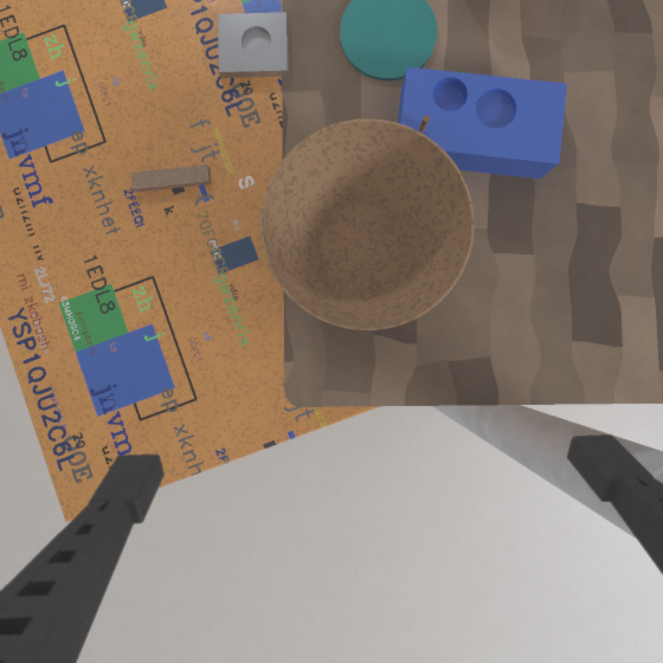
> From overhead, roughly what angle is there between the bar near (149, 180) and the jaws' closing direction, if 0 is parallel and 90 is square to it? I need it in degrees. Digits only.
4
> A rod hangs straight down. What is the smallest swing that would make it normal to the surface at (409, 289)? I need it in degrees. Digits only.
56
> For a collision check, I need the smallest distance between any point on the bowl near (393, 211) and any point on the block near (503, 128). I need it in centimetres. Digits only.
2.1
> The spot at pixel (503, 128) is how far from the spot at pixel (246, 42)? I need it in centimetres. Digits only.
26.0
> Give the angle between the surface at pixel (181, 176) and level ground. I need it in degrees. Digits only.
1
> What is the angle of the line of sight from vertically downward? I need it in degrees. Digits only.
2
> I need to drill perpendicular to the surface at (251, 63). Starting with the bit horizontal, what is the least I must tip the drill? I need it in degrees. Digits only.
90
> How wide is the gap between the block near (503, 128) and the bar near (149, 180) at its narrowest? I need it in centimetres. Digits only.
17.8
